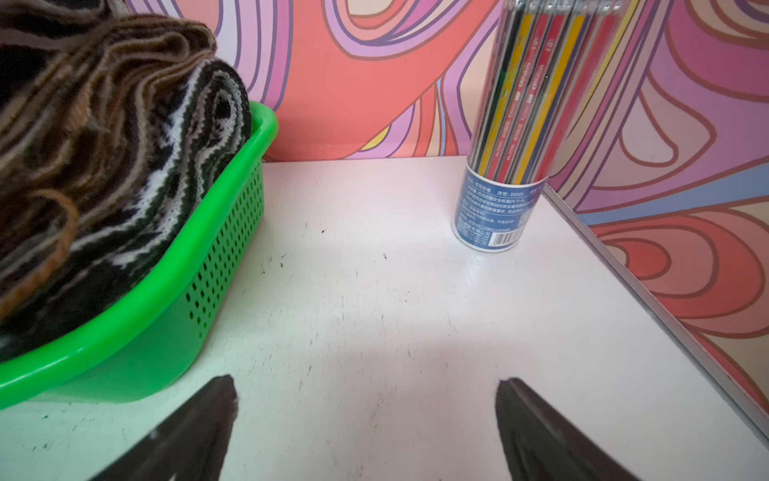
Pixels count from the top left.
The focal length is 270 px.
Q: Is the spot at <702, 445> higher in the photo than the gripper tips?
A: no
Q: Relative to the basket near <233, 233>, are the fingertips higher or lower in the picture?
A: lower
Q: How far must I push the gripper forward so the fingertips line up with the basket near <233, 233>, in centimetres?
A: 12
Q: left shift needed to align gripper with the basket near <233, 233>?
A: yes
